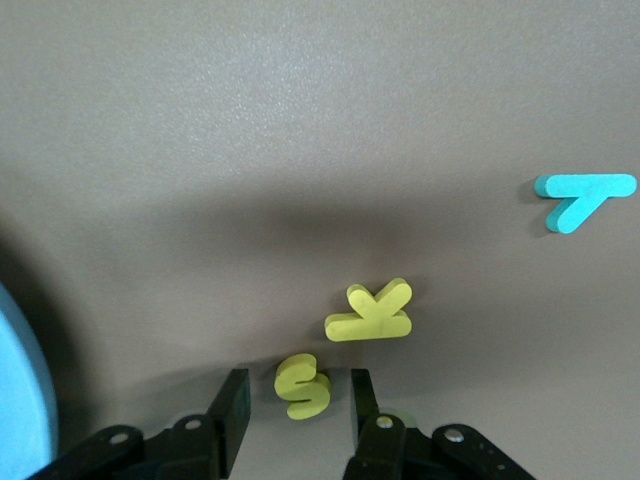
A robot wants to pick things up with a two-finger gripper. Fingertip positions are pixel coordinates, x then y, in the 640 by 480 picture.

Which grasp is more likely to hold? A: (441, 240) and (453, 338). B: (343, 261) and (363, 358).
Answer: B

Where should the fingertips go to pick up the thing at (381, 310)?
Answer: [[341, 241], [392, 375]]

